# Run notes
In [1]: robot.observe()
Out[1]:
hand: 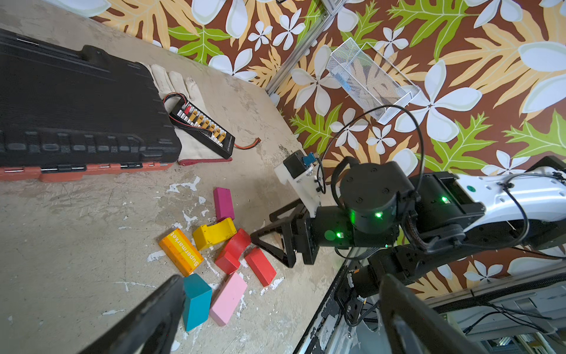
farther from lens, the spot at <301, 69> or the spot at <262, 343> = The spot at <301, 69>
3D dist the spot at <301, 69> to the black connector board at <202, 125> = 0.637 m
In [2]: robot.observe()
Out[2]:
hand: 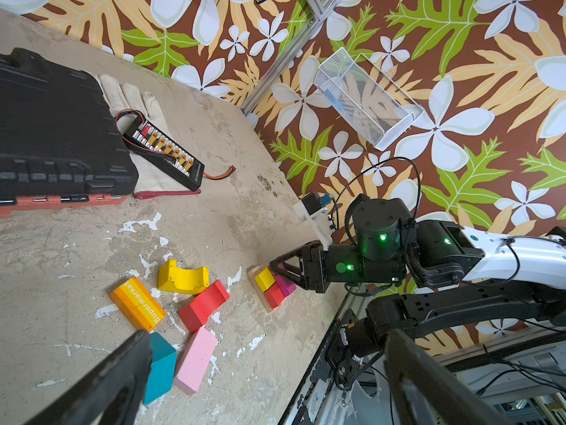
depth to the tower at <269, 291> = 0.411 m
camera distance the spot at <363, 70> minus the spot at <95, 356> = 0.530 m
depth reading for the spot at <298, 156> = 0.885 m
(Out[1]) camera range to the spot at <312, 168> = 0.301 m
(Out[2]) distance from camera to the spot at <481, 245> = 0.342 m
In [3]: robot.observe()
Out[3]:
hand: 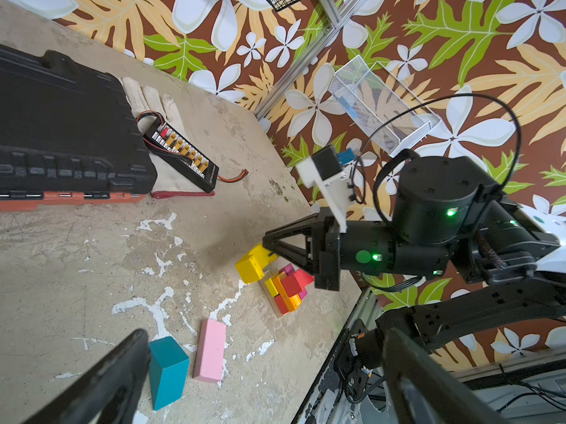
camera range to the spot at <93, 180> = 0.238 m
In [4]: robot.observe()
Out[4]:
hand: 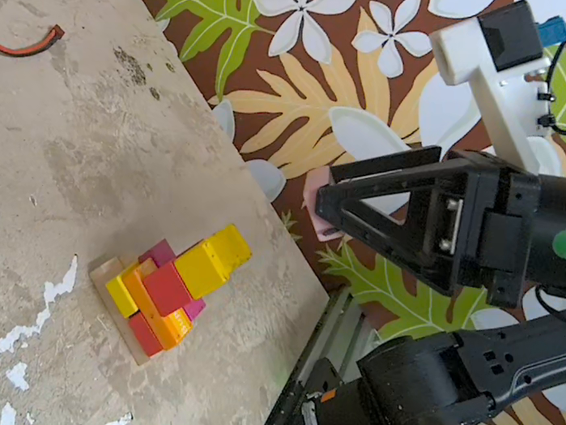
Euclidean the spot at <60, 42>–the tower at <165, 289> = 0.299 m
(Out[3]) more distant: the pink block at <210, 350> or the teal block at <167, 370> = The pink block
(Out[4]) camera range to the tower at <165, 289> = 0.390 m
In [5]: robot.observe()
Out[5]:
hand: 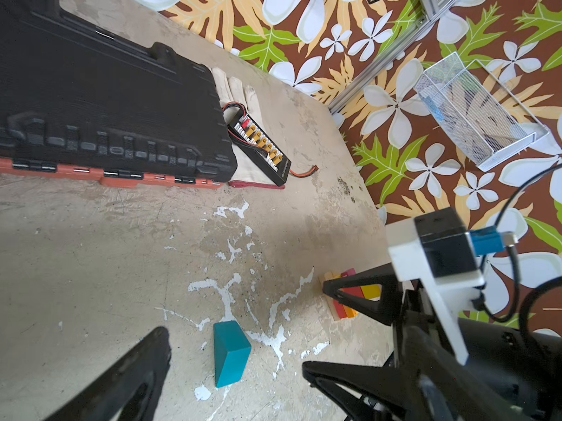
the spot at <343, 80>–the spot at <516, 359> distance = 0.869 m
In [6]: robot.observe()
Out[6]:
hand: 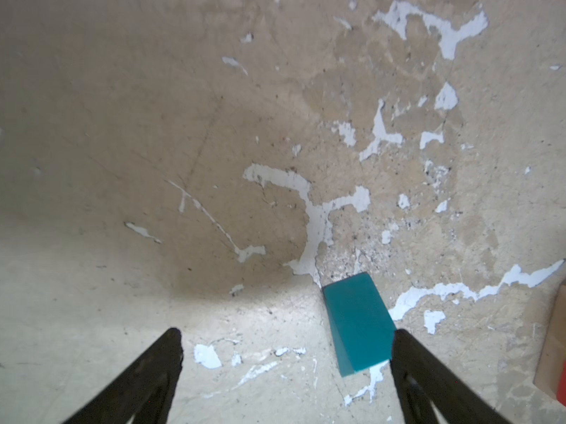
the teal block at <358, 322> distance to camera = 0.126 m
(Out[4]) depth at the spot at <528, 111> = 0.338 m
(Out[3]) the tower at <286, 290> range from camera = 0.399 m
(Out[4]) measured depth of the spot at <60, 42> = 0.529 m
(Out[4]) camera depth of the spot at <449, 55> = 0.320 m
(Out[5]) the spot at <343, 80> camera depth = 0.841 m
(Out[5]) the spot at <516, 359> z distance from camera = 0.157 m
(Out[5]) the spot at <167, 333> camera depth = 0.097 m
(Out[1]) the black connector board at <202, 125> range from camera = 0.414 m
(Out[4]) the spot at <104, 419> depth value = 0.364 m
